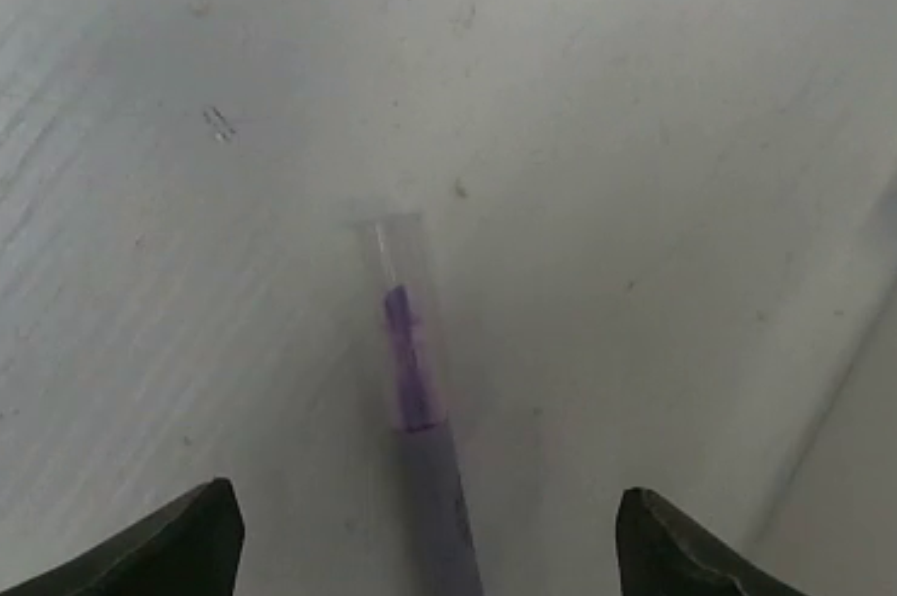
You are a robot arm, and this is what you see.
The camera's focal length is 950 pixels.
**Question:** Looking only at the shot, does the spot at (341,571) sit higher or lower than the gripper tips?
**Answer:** lower

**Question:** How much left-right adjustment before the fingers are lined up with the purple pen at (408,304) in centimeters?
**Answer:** left: 0.5 cm

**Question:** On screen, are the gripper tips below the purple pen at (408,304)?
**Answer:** yes

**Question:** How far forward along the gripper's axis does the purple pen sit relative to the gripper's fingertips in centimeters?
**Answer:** 4.3 cm

